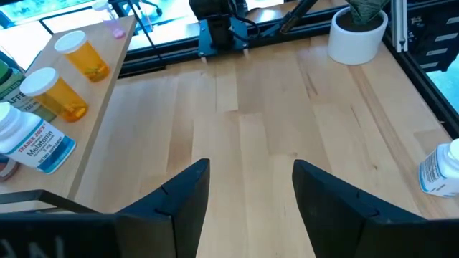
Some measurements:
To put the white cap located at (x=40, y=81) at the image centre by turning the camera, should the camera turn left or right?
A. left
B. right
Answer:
A
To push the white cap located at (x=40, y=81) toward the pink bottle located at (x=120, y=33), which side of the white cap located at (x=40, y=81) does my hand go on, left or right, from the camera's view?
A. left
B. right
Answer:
A
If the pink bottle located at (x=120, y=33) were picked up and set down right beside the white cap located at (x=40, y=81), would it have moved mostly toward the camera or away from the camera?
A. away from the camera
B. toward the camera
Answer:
B
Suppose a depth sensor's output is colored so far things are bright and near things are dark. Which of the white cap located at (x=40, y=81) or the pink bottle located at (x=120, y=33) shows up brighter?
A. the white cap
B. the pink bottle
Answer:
B
